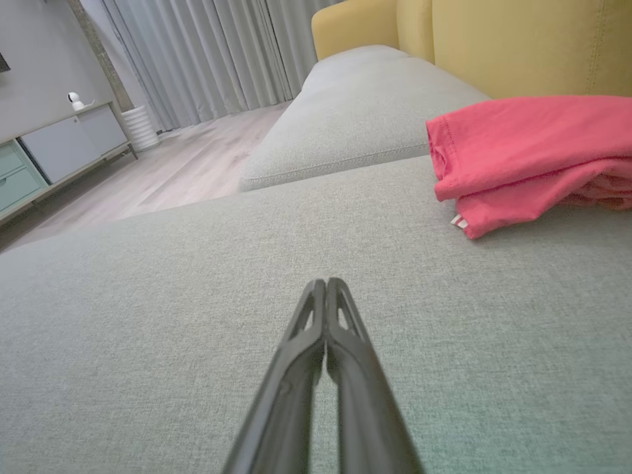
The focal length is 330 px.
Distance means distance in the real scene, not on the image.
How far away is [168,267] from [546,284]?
29.7 centimetres

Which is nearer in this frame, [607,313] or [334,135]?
[607,313]

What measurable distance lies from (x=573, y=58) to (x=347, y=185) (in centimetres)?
41.5

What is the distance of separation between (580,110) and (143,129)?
3.567 meters

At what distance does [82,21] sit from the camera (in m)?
2.822

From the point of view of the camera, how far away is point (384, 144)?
58.5cm

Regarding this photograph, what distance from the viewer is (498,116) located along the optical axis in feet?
0.902

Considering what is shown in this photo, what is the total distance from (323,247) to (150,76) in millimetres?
4240

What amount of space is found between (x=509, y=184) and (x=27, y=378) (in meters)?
0.378

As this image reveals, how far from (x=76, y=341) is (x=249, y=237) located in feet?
0.532

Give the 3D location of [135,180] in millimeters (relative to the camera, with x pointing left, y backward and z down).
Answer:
(1260, -2312, -396)

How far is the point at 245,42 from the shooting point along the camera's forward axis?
3.392 m

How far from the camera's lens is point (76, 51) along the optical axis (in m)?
2.896

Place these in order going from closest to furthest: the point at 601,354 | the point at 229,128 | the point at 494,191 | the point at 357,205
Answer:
the point at 601,354, the point at 494,191, the point at 357,205, the point at 229,128

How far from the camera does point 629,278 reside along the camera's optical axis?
0.574ft

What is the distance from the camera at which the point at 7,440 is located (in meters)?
0.189

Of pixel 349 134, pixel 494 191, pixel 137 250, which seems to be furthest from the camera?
pixel 349 134

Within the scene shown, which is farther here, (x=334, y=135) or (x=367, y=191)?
(x=334, y=135)

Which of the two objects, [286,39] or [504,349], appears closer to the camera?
[504,349]

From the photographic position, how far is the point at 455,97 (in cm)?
67.0

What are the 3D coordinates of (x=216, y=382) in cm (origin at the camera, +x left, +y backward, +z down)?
(5.8, -18.5, 8.5)

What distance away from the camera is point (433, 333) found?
17.5 centimetres

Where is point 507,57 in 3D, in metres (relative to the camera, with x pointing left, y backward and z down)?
(-0.391, -0.670, -0.366)
